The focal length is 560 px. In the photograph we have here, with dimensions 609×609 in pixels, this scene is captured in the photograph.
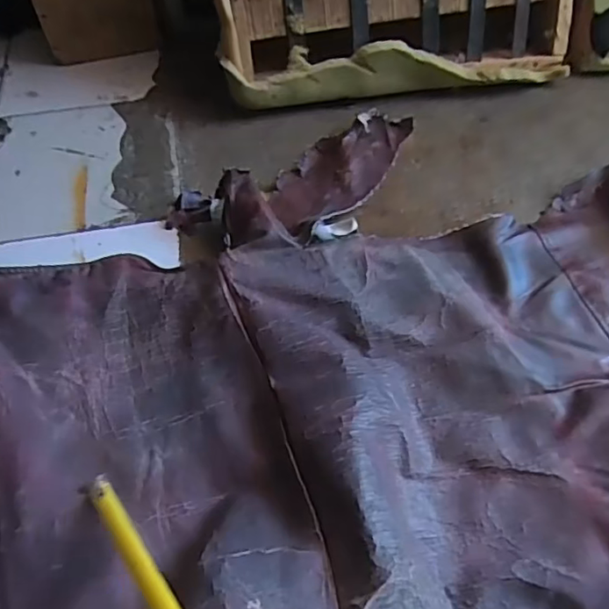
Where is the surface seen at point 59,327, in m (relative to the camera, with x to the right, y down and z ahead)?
(-0.292, 0.028, 0.664)

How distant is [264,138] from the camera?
3.024 feet

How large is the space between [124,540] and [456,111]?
0.796 meters

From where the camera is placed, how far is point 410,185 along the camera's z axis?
2.733 feet

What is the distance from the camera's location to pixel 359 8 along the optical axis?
88.4cm

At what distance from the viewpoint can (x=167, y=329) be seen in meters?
0.674

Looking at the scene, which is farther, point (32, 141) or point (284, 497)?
point (32, 141)

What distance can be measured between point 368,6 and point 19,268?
0.653m

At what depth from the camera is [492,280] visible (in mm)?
717

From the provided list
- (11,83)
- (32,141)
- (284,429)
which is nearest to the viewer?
(284,429)

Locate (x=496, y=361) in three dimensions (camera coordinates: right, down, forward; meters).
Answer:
(0.218, 0.065, 0.633)

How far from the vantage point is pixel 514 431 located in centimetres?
59.3

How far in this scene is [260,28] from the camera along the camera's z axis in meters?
0.880

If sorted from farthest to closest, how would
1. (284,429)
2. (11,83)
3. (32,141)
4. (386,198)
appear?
(11,83) > (32,141) > (386,198) > (284,429)

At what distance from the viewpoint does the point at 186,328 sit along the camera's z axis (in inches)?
26.37

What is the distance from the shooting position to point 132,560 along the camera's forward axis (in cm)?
44.0

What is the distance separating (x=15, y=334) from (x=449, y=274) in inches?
20.81

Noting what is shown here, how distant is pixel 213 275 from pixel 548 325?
0.414 meters

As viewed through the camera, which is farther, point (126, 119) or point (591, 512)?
point (126, 119)

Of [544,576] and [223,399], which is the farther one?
[223,399]

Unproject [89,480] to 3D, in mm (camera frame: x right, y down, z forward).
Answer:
(-218, 179, 567)

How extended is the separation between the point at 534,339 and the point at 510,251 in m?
0.130

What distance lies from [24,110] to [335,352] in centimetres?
74.0
